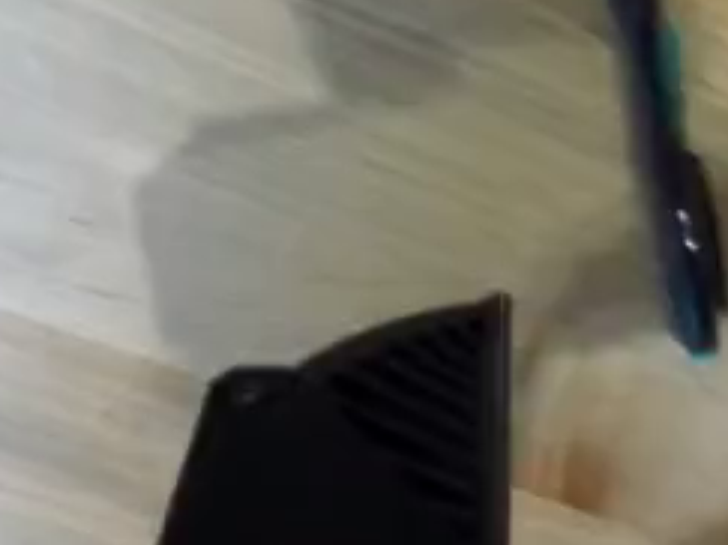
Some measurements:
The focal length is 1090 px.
What's nearer the camera in this picture, pixel (289, 19) or pixel (708, 309)? pixel (289, 19)
What's the distance from my viewpoint to pixel (226, 97)? (Unit: millimetres) No need to be exact. Digits only. 252
Quick check: how far is the lone pen @ (648, 85) from pixel (1, 489)? (Unit: millimetres) No need to be exact. Digits only. 183
Say the depth of the lone pen @ (648, 85). (Unit: millimetres) No need to be exact. Digits only. 264
